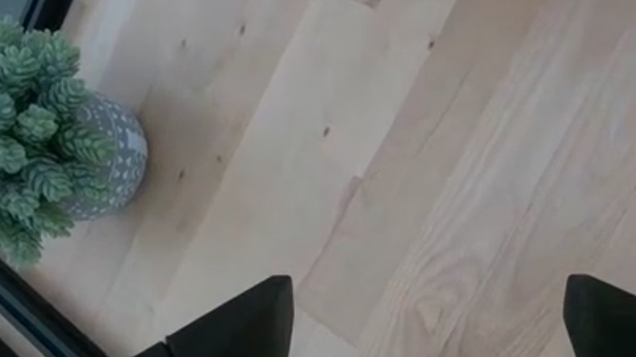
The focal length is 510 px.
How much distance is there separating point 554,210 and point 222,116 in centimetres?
23.2

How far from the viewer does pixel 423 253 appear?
0.296 meters

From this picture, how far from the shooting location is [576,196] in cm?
26.0

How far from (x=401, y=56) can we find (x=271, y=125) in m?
0.099

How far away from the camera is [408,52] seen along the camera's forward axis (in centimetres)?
31.5

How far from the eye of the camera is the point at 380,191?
0.313 metres

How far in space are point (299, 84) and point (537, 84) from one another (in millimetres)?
152

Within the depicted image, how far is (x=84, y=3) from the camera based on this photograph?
1.480 ft

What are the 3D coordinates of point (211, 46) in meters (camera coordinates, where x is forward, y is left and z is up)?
(0.386, 0.074, 0.094)

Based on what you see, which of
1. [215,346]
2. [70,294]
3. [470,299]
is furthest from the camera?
[70,294]

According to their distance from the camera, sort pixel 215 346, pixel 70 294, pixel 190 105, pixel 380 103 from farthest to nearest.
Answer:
pixel 70 294 > pixel 190 105 > pixel 380 103 > pixel 215 346

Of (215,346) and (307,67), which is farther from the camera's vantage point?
(307,67)

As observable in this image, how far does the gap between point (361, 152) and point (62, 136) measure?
17.4 cm

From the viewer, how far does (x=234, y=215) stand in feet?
1.184

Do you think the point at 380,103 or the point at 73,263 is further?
the point at 73,263

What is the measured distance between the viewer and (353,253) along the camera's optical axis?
317 millimetres

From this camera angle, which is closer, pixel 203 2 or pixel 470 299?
pixel 470 299

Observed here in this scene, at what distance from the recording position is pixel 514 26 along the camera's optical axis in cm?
28.7

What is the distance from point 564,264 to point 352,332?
0.434ft

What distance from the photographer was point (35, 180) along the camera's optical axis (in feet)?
1.002

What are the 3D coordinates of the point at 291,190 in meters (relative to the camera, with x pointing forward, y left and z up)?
(0.343, 0.016, -0.008)

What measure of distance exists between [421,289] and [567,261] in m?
0.084

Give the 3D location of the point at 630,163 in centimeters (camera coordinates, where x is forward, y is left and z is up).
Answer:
(25.0, -16.4, 0.9)
